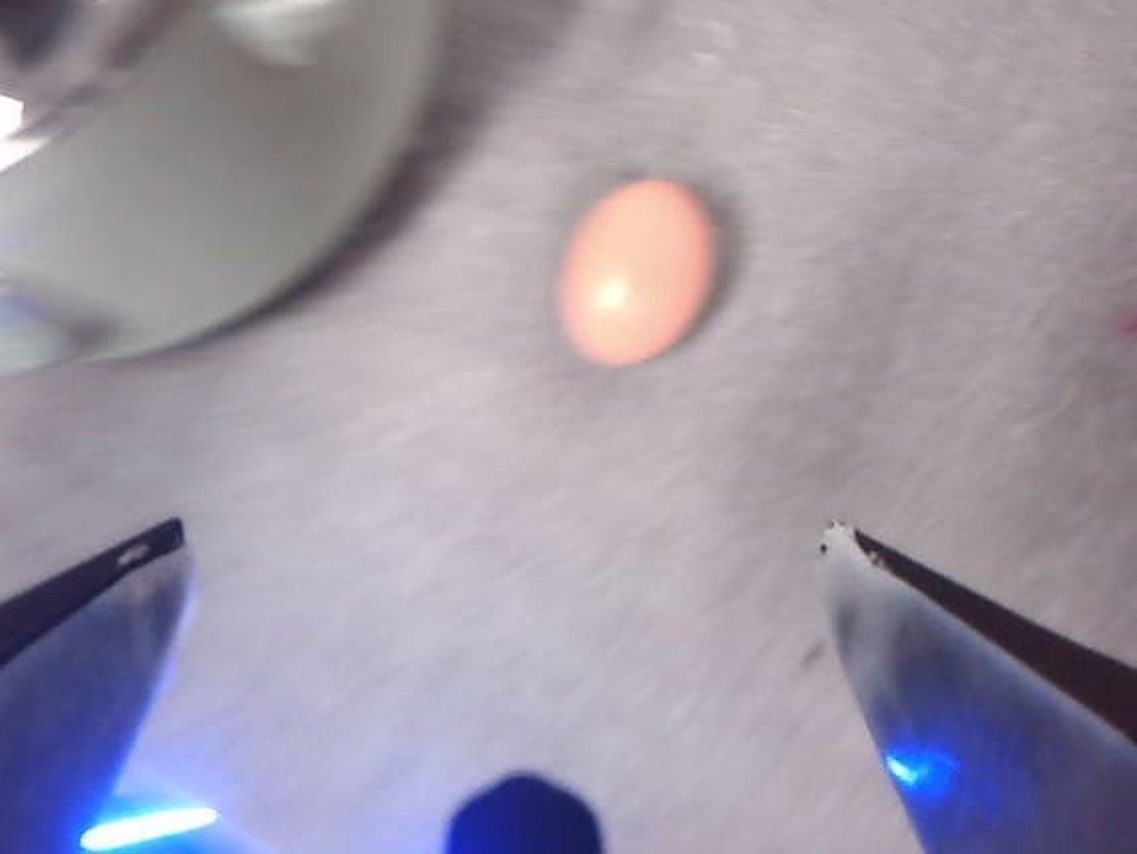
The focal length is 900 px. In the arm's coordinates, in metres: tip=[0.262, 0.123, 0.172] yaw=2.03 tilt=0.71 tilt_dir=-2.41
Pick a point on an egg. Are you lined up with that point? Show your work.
Egg: at (635, 286)
Going straight down, the gripper lands at: (619, 603)
Error right in the image ≈ 0.011 m
Error up in the image ≈ 0.090 m
Image right, in the arm's axes = (cos(yaw), sin(yaw)) = (cos(2.03), sin(2.03)) = (-0.443, 0.896)
Image up, in the arm's axes = (-sin(yaw), cos(yaw)) = (-0.896, -0.443)
Move = error right * image right + error up * image up = 0.011 * (-0.443, 0.896) + 0.090 * (-0.896, -0.443) = (-0.086, -0.030) m
Goal = tip + move = (0.262, 0.123) + (-0.086, -0.030) = (0.176, 0.093) m
Distance to move = sqrt((-0.086)^2 + (-0.030)^2) = 0.091 m
Lined up (within 0.02 m)? 0.091 >= 0.02, so no
